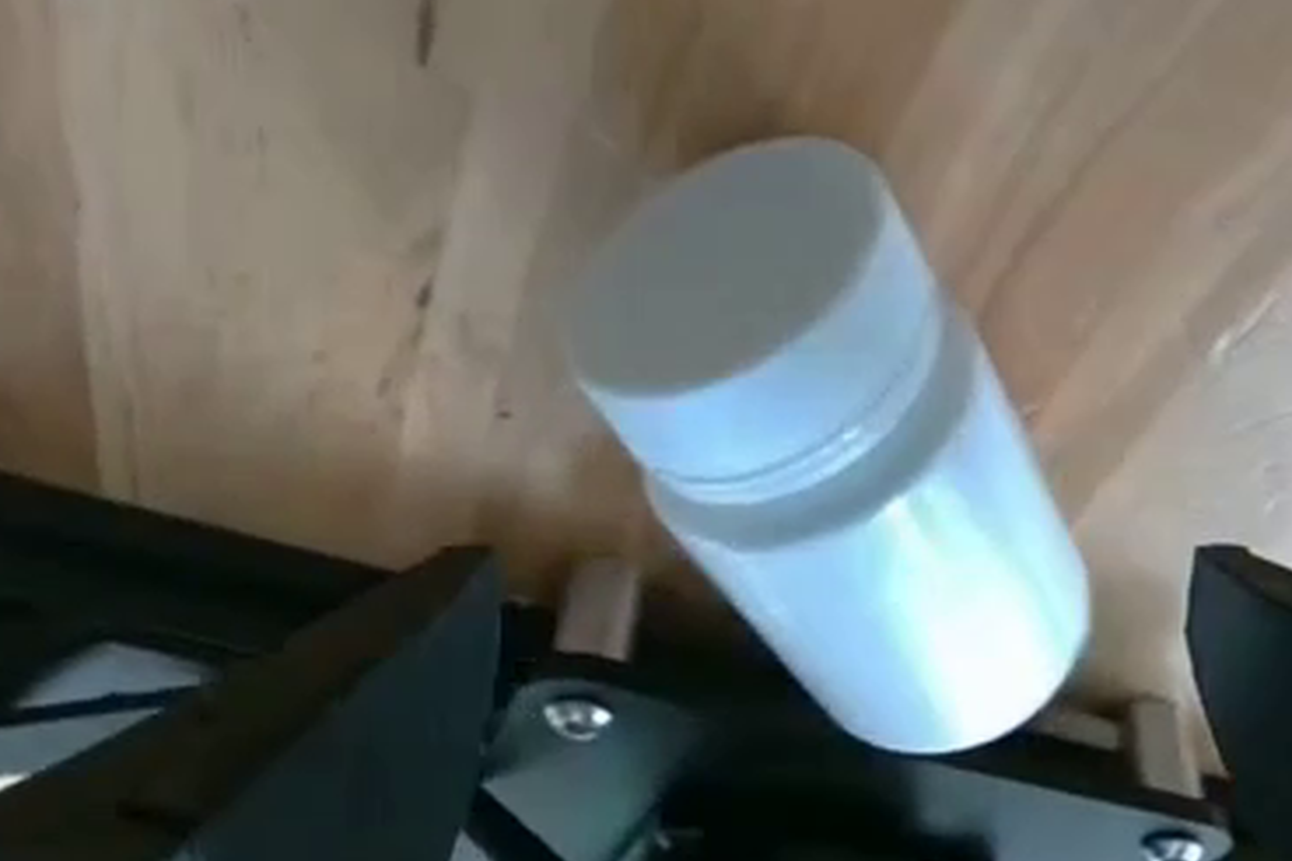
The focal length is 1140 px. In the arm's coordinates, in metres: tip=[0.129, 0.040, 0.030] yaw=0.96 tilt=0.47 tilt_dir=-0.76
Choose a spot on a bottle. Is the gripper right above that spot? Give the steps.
Bottle: at (817, 446)
Spot straight below the gripper: (866, 534)
Offset right in the image ≈ -0.005 m
Offset up in the image ≈ 0.010 m
Image right, in the arm's axes = (cos(yaw), sin(yaw)) = (cos(0.96), sin(0.96)) = (0.574, 0.819)
Image up, in the arm's axes = (-sin(yaw), cos(yaw)) = (-0.819, 0.574)
Move = offset right × image right + offset up × image up = -0.005 × (0.574, 0.819) + 0.010 × (-0.819, 0.574) = (-0.011, 0.002) m
Target = tip + move = (0.129, 0.040) + (-0.011, 0.002) = (0.118, 0.042) m
Length of the move = √((-0.011)² + 0.002²) = 0.011 m
Lined up (within 0.02 m)? 0.011 < 0.02, so yes
